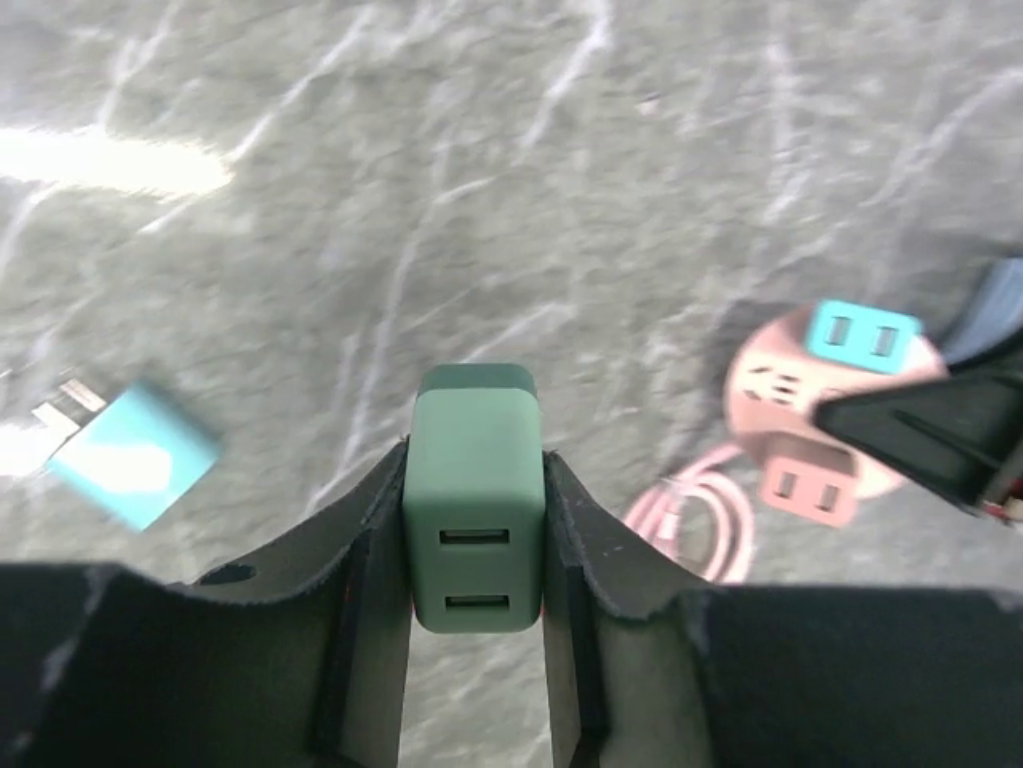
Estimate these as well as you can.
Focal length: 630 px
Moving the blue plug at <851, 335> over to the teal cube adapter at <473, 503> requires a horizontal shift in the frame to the left.
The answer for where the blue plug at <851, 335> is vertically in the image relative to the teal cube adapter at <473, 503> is up.
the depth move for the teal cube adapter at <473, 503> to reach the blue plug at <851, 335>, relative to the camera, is farther
